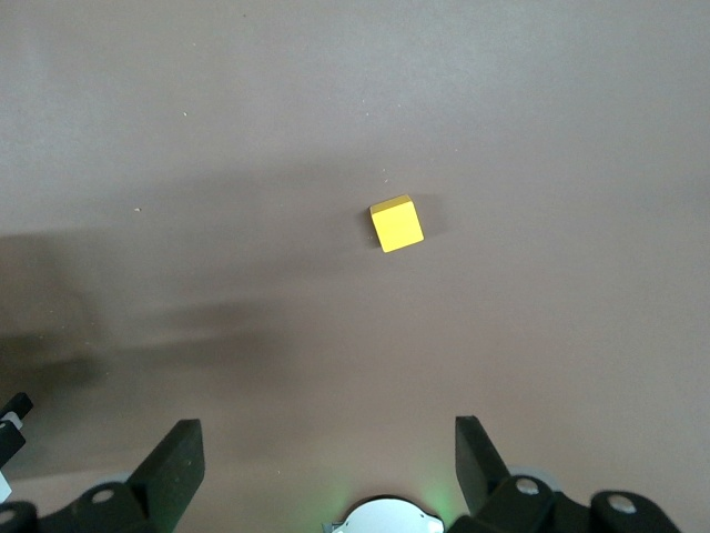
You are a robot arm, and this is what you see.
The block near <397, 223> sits 50 cm from the camera.
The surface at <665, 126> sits 50 cm from the camera.
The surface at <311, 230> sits 55 cm from the camera.
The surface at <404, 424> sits 65 cm from the camera.
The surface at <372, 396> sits 63 cm from the camera.
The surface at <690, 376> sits 62 cm from the camera.
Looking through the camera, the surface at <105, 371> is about 61 cm away.
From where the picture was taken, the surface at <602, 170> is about 52 cm away.
